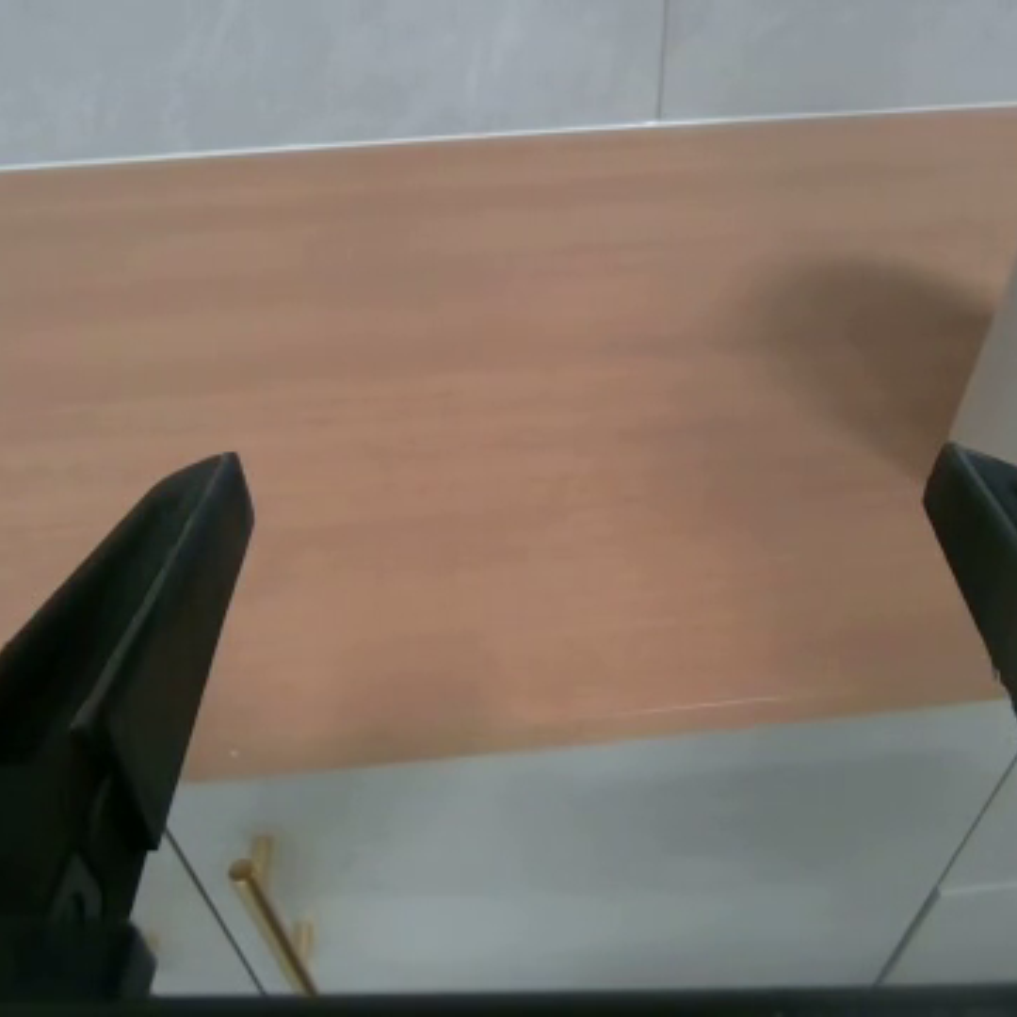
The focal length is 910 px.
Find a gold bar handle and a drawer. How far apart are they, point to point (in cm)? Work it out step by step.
Gold bar handle: at (250, 874), depth ≈ 38.8 cm
Drawer: at (707, 860), depth ≈ 45.5 cm
Gap in the image plane ≈ 21.0 cm
Depth gap = 45.5 − 38.8 = 6.7 cm
Total distance = √(gap in the image plane² + depth gap²) = √(21.0² + 6.7²) = 22.0 cm
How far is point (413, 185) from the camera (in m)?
0.708
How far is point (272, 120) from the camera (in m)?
0.748
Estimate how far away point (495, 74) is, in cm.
74.5
